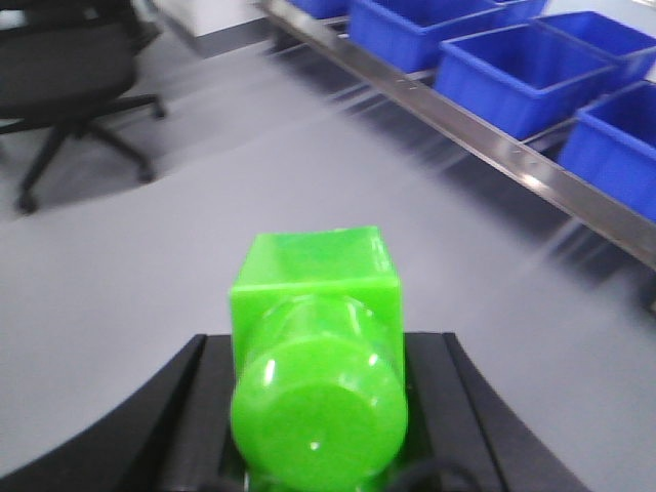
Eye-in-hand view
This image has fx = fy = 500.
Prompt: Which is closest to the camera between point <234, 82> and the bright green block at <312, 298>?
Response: the bright green block at <312, 298>

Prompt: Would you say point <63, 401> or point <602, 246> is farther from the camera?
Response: point <602, 246>

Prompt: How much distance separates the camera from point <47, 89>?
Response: 1.50 m

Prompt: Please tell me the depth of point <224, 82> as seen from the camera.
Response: 2.25 m

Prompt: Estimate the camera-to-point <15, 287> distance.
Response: 1.45 m

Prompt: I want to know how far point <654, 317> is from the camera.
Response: 1.33 m

